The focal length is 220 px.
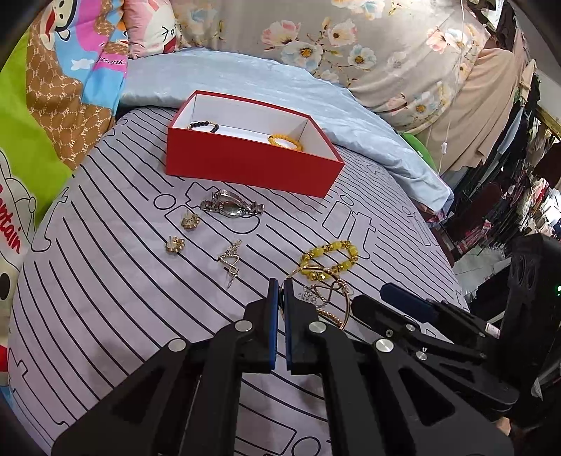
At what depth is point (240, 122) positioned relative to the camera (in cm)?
37.2

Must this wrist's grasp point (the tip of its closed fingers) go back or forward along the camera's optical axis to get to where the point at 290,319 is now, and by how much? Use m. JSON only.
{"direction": "back", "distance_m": 0.044}

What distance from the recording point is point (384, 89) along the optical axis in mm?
988

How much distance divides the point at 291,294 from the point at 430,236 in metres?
0.424

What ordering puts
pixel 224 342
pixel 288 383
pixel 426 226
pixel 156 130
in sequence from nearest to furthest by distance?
1. pixel 224 342
2. pixel 288 383
3. pixel 156 130
4. pixel 426 226

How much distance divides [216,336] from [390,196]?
1.475ft

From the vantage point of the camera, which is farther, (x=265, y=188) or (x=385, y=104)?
(x=385, y=104)

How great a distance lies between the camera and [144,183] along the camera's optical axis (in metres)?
0.215

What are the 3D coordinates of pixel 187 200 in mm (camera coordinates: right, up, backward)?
(-105, 31, -225)

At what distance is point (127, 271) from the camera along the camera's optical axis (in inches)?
5.86

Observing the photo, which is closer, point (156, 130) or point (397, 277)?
point (397, 277)

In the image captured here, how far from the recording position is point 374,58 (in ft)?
2.824

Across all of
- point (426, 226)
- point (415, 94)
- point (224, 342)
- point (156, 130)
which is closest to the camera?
point (224, 342)

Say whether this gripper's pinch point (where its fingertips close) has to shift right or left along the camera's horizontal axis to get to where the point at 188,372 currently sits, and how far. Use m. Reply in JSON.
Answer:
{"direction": "left", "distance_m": 0.032}

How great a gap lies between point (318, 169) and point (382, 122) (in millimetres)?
1050

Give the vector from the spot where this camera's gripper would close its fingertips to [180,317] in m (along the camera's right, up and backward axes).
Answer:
(-0.079, -0.036, -0.017)

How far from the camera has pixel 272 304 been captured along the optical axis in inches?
3.73

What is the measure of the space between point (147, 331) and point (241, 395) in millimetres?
85

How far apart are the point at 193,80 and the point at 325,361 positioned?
0.588 m

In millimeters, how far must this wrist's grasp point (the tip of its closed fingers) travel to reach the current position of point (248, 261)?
81

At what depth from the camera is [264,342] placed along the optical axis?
0.241ft

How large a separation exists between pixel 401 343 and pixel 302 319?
0.068 meters

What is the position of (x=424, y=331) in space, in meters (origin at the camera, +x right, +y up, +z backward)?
(0.193, -0.139, -0.217)

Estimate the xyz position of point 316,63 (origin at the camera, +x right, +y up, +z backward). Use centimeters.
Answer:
(20.1, 91.9, -93.7)

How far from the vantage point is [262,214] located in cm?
25.4

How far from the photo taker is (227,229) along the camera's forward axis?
22.0 cm

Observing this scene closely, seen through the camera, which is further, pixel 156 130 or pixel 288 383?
pixel 156 130
